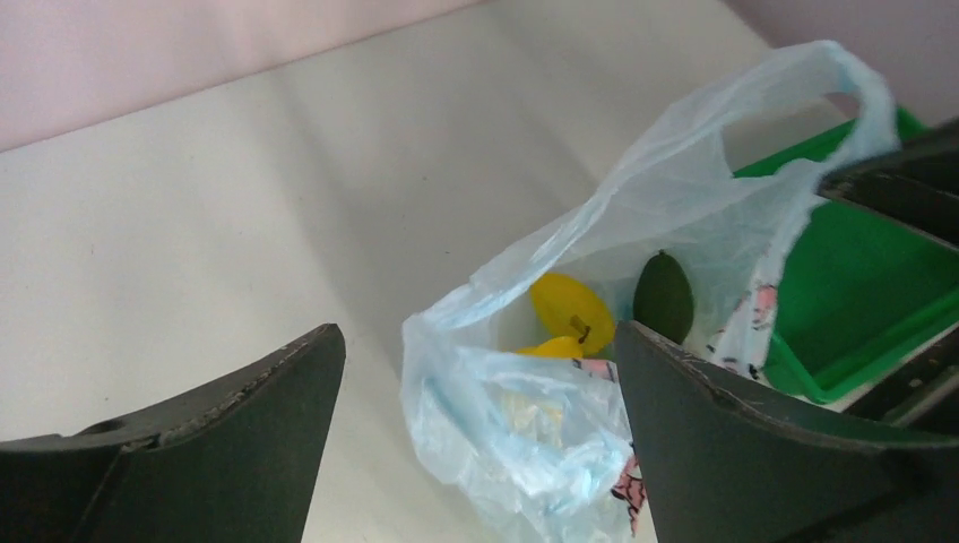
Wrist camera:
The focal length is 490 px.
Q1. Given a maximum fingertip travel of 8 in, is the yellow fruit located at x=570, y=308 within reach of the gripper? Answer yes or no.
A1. no

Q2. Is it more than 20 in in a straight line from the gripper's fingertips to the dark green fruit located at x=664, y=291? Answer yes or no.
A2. no

